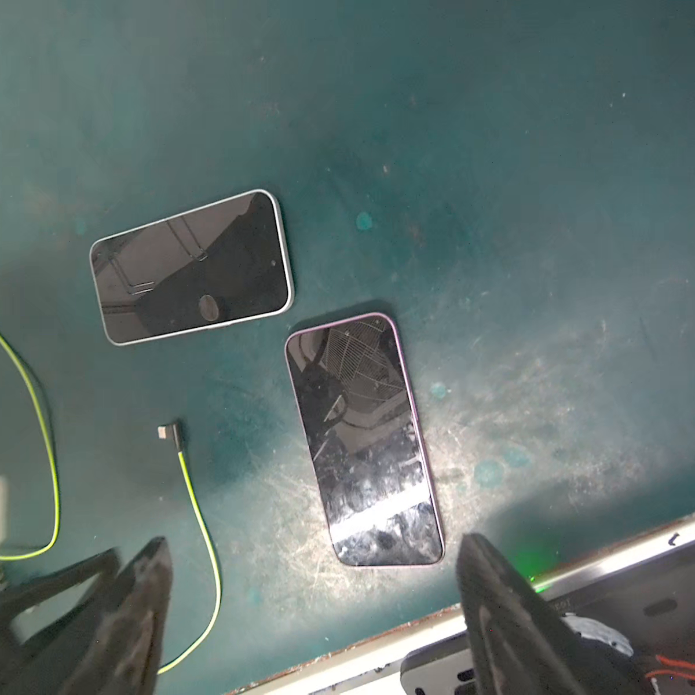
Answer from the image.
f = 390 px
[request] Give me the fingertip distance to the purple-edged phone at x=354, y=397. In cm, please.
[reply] 15.3 centimetres.
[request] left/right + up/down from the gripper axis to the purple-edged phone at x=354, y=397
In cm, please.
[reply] Right: 2.8 centimetres, down: 5.1 centimetres.
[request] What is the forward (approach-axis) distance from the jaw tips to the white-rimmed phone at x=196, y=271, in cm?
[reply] 19.5 centimetres.
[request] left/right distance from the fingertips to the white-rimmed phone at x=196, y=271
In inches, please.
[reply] Left: 3.1 inches.
